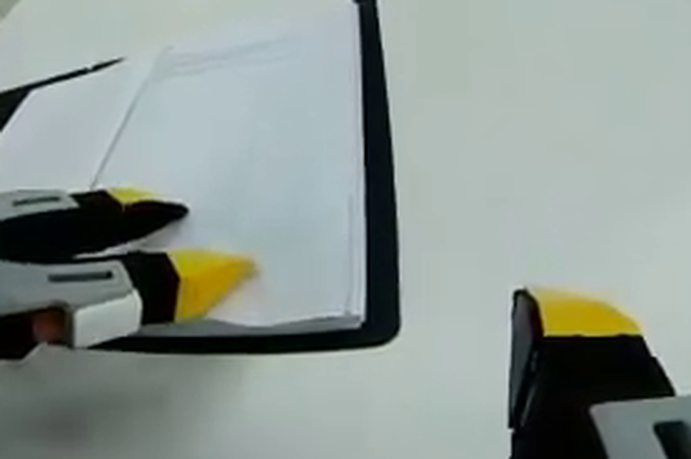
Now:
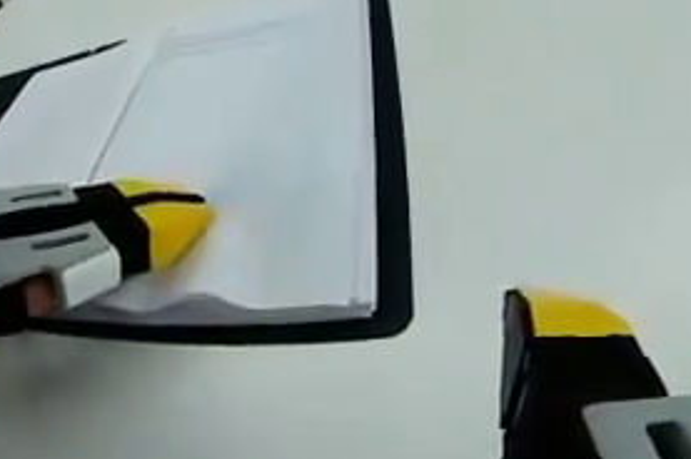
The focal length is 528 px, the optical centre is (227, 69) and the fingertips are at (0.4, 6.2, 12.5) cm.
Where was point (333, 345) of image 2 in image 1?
[323, 354]
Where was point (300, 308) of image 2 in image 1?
[296, 320]
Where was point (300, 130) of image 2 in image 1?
[294, 149]
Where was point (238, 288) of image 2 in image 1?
[235, 301]
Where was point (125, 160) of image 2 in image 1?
[123, 175]
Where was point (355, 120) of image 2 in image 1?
[347, 139]
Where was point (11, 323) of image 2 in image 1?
[14, 331]
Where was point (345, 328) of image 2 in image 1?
[335, 338]
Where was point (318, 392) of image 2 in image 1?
[311, 400]
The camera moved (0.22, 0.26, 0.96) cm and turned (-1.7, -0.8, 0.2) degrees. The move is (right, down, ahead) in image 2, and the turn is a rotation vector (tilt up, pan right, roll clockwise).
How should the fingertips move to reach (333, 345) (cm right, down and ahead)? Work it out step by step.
Same point in image 1: (323, 354)
Lens distortion: too large to triangulate
Estimated depth ≈ 19.4 cm
Right of the camera ≈ 4.4 cm
Down from the camera ≈ 11.4 cm
From the fingertips = (right, down, depth) - fingertips = (4.4, 11.4, 19.4) - (0.4, 6.2, 12.5) = (4.0, 5.2, 6.9) cm
Between the fingers? no
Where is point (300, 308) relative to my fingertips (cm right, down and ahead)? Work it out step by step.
Same point in image 1: (296, 320)
Lens distortion: too large to triangulate
Estimated depth ≈ 20.5 cm
Right of the camera ≈ 3.1 cm
Down from the camera ≈ 10.0 cm
From the fingertips = (right, down, depth) - fingertips = (3.1, 10.0, 20.5) - (0.4, 6.2, 12.5) = (2.7, 3.8, 8.0) cm
Between the fingers? no
